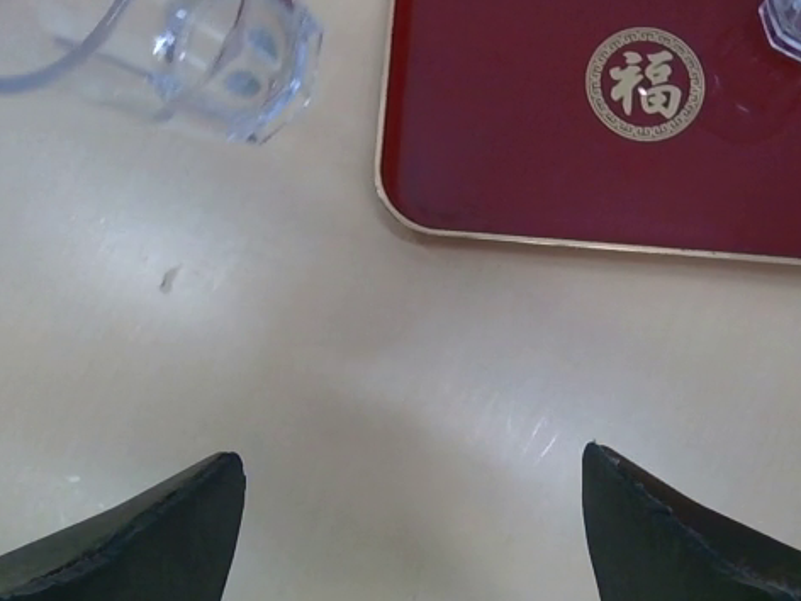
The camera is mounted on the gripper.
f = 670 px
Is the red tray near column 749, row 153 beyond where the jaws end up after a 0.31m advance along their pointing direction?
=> No.
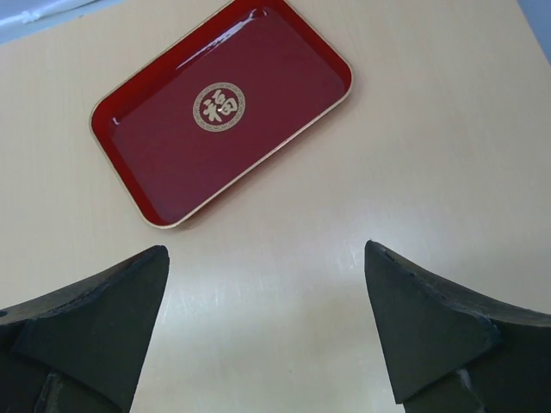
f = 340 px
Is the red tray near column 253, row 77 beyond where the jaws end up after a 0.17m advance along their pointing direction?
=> Yes.
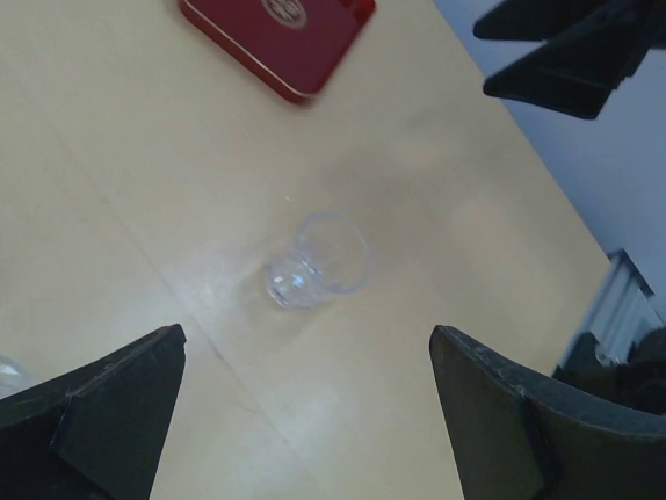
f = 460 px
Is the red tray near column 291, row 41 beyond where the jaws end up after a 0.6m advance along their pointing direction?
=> No.
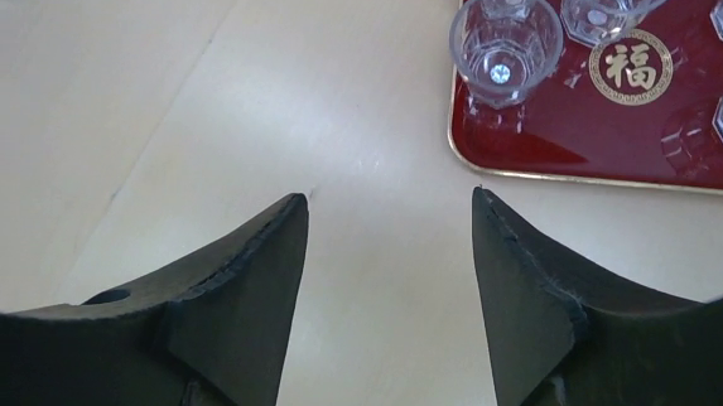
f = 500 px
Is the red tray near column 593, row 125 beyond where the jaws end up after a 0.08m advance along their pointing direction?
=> Yes.
